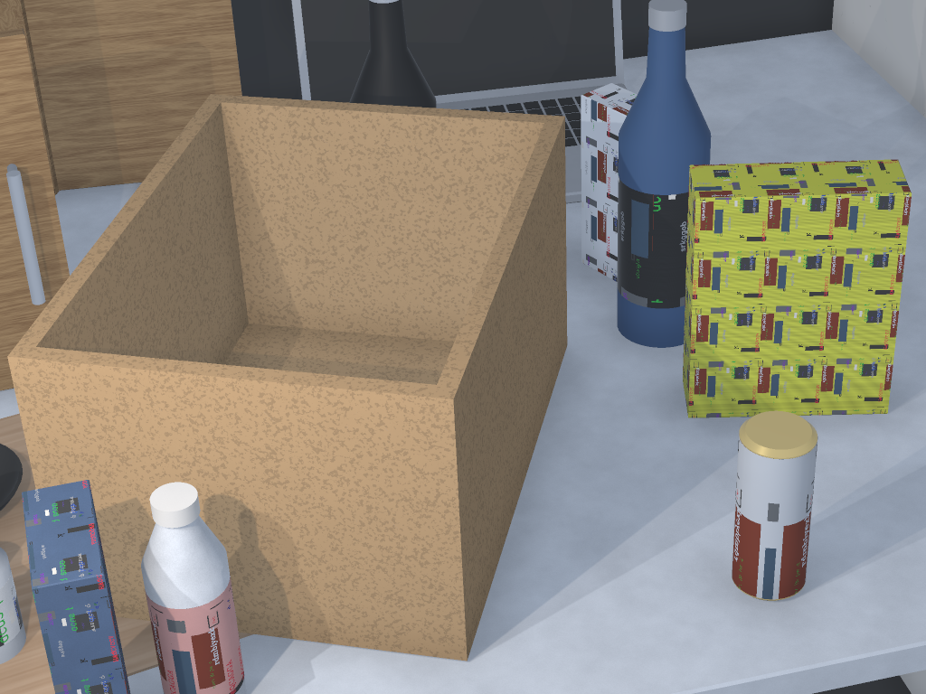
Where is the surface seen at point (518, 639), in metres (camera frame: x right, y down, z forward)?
(0.039, 0.204, 1.260)

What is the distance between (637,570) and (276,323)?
17.74 inches

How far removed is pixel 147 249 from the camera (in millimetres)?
1365

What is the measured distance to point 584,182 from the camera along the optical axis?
5.362 feet

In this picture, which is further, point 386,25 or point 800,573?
point 386,25

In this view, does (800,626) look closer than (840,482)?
Yes

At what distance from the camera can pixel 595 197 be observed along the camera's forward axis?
163.0 cm

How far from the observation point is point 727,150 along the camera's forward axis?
1862 millimetres

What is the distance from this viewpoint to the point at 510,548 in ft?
4.405

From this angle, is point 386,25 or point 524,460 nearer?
point 524,460

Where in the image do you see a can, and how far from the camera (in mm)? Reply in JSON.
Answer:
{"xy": [773, 504], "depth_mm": 1231}

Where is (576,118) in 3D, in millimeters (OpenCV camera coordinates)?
(120, -242, 1908)

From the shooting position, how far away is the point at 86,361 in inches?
46.16

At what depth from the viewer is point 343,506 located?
1.189 m

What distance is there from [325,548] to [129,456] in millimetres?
145

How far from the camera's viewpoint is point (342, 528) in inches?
47.21

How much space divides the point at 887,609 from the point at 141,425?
1.753 feet

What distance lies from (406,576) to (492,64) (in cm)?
87.3
